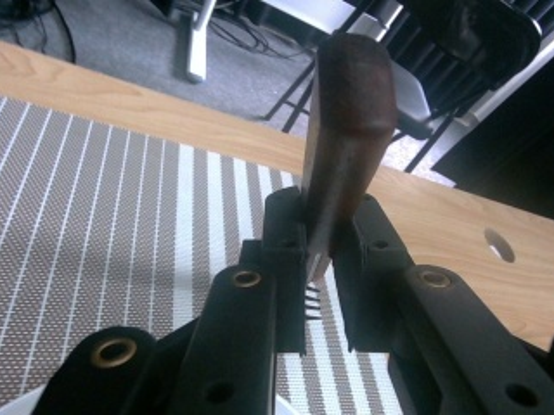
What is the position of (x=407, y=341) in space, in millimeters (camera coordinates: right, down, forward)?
(24, 24, 68)

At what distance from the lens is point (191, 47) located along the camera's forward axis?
1.466 meters

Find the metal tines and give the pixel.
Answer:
[314, 300]

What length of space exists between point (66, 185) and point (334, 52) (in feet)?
0.720

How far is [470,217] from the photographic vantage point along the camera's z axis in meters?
0.461

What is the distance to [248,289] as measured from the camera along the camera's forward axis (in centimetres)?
6.9

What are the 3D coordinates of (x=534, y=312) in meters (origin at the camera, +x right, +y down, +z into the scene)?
(0.277, 0.113, 0.397)

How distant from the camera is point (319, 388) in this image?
0.226 meters

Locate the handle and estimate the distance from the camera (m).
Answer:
[348,111], 0.059 m

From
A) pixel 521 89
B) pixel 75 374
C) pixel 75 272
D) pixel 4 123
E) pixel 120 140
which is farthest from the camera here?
pixel 521 89

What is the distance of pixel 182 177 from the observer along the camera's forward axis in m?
0.280

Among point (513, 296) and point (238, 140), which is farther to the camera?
point (513, 296)

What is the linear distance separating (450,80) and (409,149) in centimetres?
35.4

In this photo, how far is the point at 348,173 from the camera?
69 mm

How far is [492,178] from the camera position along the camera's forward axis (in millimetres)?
1469

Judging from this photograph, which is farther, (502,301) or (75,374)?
(502,301)

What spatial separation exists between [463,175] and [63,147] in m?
1.598

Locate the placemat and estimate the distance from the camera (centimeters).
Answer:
[45, 208], 21.7 centimeters

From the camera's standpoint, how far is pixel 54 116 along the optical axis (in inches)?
10.16

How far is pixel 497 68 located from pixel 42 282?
100.0cm
